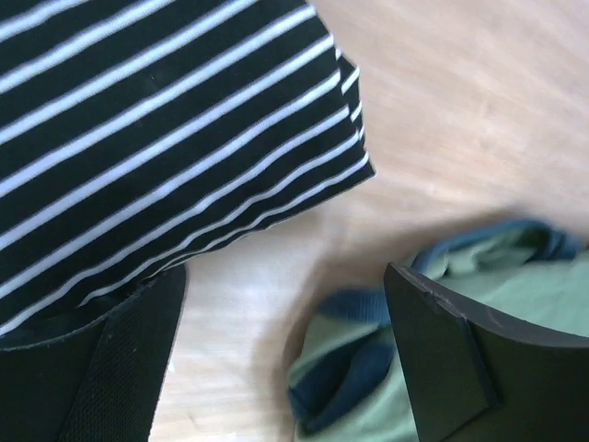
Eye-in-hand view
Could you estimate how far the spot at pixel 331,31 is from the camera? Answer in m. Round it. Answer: roughly 0.15 m
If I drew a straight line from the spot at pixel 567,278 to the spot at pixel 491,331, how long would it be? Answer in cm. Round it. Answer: roughly 18 cm
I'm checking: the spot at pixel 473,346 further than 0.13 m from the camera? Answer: no
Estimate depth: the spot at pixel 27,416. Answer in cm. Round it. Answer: roughly 6 cm
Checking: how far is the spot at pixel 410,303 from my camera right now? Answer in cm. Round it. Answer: roughly 12 cm
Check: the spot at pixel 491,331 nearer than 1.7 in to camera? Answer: no
